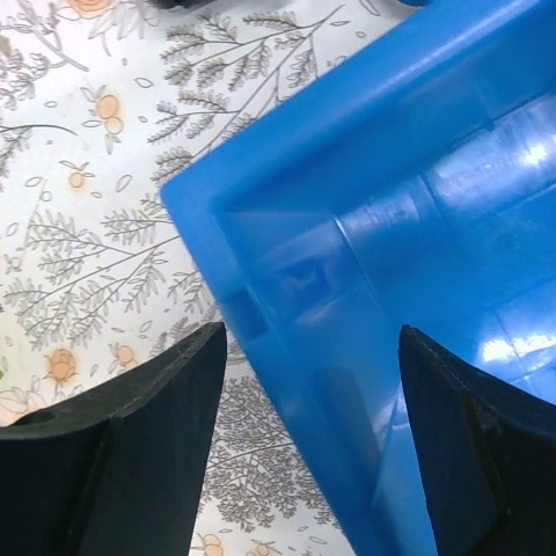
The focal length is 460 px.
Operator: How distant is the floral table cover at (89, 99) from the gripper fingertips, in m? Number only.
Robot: 0.182
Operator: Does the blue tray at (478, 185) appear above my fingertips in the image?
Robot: yes
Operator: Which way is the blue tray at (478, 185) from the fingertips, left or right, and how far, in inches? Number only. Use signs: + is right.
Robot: +2.6
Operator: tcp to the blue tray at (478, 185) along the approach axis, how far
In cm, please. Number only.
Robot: 6.6
